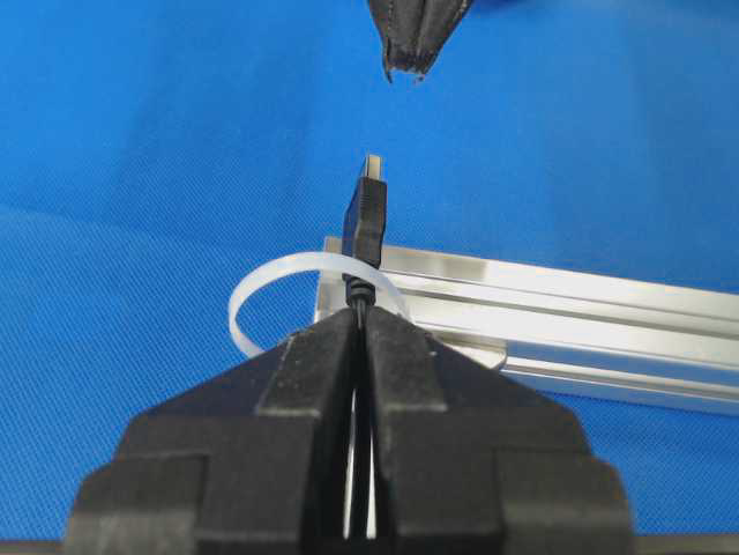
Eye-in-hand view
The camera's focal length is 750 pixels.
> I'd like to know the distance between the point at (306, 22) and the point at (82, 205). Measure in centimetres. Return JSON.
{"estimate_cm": 14.4}
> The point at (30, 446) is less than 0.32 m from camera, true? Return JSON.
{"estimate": true}
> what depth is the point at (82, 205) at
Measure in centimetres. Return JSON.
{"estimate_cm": 26.5}
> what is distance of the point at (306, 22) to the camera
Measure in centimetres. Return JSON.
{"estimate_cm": 34.7}
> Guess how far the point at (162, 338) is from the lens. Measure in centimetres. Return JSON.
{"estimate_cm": 23.7}
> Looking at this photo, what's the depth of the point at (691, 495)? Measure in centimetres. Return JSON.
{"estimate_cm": 22.8}
